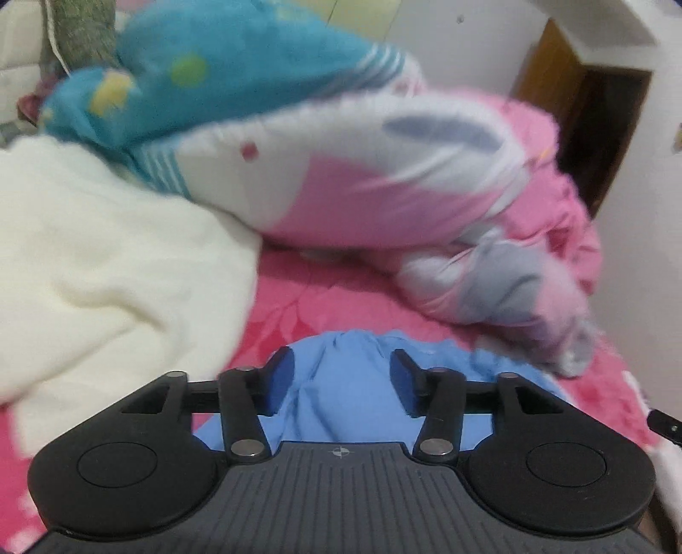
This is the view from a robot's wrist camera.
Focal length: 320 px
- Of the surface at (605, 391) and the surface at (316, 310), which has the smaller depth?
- The surface at (316, 310)
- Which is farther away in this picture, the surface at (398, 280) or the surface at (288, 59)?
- The surface at (398, 280)
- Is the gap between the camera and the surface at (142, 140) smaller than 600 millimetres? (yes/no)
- Yes
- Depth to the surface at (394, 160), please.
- About 349 millimetres
